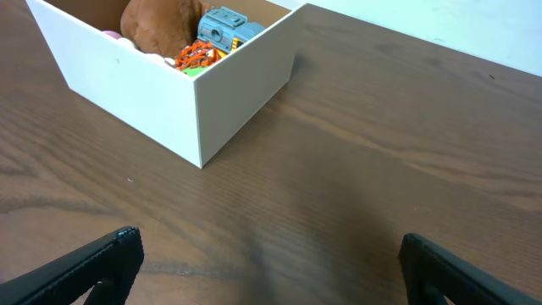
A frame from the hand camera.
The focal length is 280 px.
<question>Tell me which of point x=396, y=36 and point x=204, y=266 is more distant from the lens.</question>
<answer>Point x=396, y=36</answer>
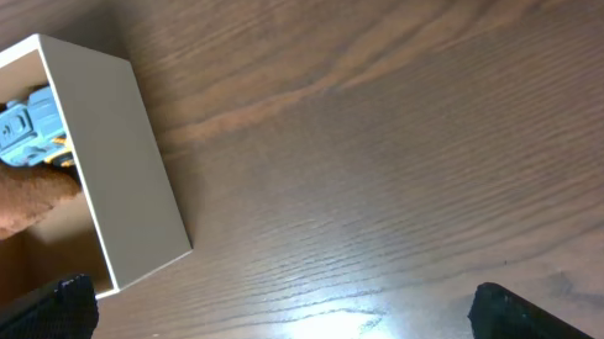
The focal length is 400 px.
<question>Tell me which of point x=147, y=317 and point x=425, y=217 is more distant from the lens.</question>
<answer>Point x=147, y=317</answer>
